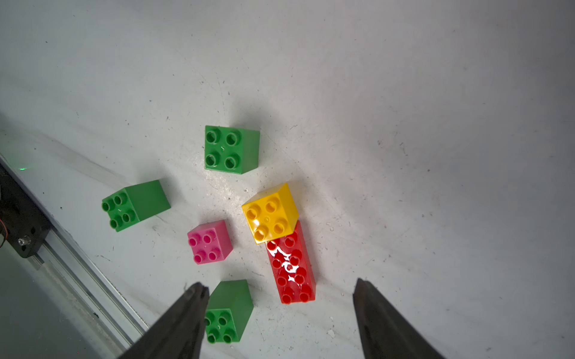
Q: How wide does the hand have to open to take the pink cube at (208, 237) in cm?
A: 3.6 cm.
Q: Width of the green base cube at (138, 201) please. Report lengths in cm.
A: 3.1 cm.
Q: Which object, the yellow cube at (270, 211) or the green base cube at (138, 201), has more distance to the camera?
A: The green base cube.
